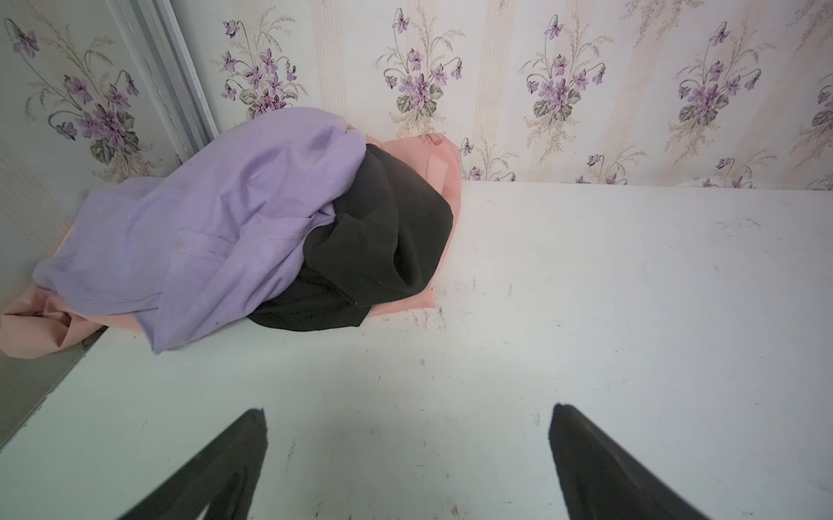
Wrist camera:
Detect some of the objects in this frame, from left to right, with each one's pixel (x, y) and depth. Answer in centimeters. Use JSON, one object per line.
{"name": "purple cloth", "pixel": [191, 252], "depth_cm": 23.1}
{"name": "black cloth", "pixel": [388, 235], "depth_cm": 19.9}

